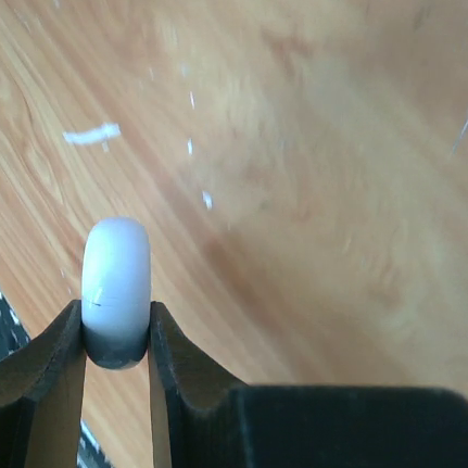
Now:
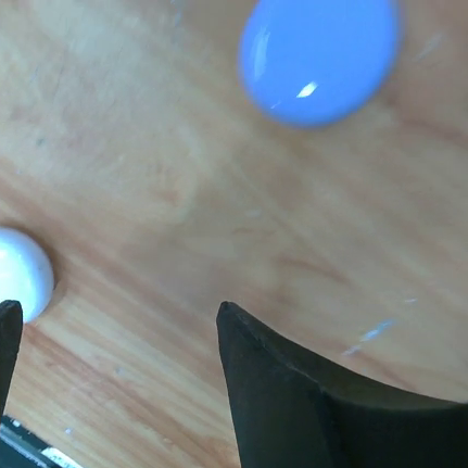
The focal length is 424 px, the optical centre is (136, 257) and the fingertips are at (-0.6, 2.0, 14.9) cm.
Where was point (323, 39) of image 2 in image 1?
out of view
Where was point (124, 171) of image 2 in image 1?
[345, 259]
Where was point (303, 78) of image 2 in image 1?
out of view
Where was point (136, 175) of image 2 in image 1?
[357, 267]
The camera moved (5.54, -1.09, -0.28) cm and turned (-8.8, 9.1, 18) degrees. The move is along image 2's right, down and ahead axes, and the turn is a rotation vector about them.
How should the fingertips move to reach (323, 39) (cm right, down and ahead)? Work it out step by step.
Same point in image 1: out of view, so can't triangulate
Depth by eye: about 13.4 cm
Right of the camera = (x - centre x) * depth / focal length = (323 - 136) * 13.4 / 424 = 5.9 cm
Down from the camera = (y - centre y) * depth / focal length = (39 - 257) * 13.4 / 424 = -6.9 cm
Offset = (right, down, depth) - fingertips = (5.9, -6.9, 13.4) - (-0.6, 2.0, 14.9) = (6.5, -8.9, -1.5) cm
Between the fingers? no
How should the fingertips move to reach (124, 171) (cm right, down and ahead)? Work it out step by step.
Same point in image 1: (345, 259)
Lens distortion: small
Corrected for the turn = (345, 259) rotated by (8.8, -9.1, -18) degrees = (252, 144)
Parallax in x = 252 - 124 = 128 px
Pixels from centre = 252 - 136 = 116 px
Depth = (focal length * move right - pixels from centre * move ahead) / parallax = (424 * 5.54 - 116 * (-0.28)) / 128 = (2348.96 - (-32.48)) / 128 = 2381.44 / 128 = 18.6 cm
Right of the camera = (x - centre x) * depth / focal length = (124 - 136) * 18.6 / 424 = -0.5 cm
Down from the camera = (y - centre y) * depth / focal length = (171 - 257) * 18.6 / 424 = -3.8 cm
Offset = (right, down, depth) - fingertips = (-0.5, -3.8, 18.6) - (-0.6, 2.0, 14.9) = (0.1, -5.8, 3.7) cm
Between the fingers? no
